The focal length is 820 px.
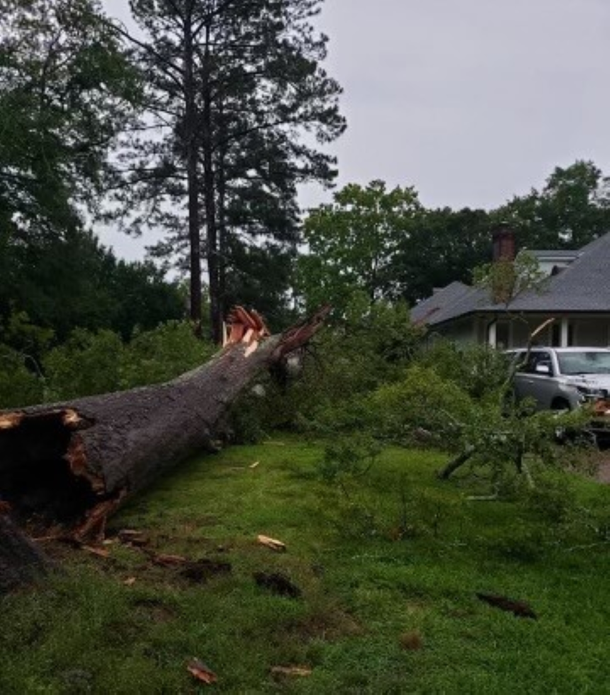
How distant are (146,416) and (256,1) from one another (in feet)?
66.7

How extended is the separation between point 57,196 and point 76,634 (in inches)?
611

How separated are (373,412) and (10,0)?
1317 centimetres

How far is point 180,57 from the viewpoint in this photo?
77.9 feet

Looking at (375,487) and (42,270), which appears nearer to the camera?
(375,487)

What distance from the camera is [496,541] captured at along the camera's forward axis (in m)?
5.25

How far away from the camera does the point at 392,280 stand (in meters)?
49.9

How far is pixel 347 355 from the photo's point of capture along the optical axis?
36.5 feet

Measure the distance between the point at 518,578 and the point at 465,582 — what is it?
375 millimetres

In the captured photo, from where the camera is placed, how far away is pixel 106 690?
2.90 m

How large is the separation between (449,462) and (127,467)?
301 centimetres

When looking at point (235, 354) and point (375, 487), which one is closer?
point (375, 487)

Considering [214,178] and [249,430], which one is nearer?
[249,430]

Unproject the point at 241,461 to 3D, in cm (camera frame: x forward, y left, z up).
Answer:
(783, 60, -109)

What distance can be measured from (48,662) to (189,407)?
14.6 ft

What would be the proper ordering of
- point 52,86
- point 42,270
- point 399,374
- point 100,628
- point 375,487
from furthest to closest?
point 42,270 → point 52,86 → point 399,374 → point 375,487 → point 100,628

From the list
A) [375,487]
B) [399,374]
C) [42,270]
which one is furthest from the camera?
[42,270]

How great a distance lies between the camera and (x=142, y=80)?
59.4 ft

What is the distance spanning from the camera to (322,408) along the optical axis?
23.1 feet

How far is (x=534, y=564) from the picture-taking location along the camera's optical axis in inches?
195

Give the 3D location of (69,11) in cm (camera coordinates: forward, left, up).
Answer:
(1577, 453, 646)

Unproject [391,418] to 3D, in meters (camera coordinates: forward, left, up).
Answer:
(5.97, -0.63, -0.51)

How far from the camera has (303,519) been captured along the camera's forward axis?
221 inches
